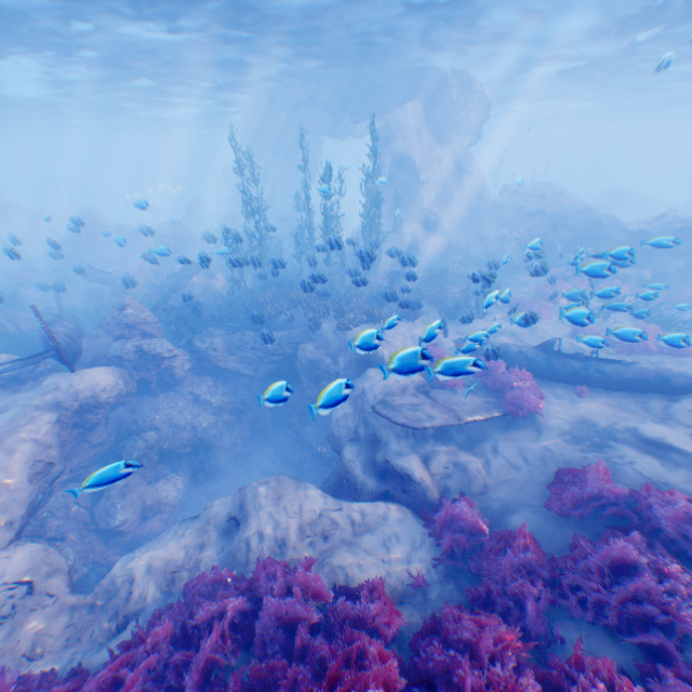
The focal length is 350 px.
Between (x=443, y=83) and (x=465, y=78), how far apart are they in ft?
6.44

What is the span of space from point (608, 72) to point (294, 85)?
23391 millimetres

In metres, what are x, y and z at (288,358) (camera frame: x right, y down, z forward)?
(-2.45, 0.53, 14.62)

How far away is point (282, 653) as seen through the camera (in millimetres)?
4820

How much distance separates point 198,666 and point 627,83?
4382 centimetres

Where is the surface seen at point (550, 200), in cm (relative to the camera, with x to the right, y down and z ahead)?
(1363, -967, 2302)

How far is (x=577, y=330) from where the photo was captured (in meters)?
14.7

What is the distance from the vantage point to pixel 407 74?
2362 cm

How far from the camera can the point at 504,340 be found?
1439 cm

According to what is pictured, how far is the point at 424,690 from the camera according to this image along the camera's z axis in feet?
12.4

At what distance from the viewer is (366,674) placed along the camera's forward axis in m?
3.54

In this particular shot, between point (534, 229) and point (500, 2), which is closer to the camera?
point (500, 2)

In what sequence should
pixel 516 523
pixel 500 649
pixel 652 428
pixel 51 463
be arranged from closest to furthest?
pixel 500 649 < pixel 516 523 < pixel 652 428 < pixel 51 463

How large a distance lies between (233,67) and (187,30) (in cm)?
614

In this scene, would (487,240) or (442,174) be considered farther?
(442,174)

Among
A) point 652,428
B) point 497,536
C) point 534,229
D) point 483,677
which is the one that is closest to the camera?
point 483,677

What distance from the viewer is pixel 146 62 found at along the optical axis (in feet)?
68.1

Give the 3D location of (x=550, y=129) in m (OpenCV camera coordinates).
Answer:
(33.77, -35.73, 57.03)

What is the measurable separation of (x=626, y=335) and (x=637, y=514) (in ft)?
13.9

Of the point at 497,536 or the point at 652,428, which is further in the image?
the point at 652,428

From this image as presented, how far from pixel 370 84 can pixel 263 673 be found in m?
30.2

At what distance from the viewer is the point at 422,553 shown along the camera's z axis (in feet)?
21.8

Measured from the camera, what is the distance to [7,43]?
17.6m
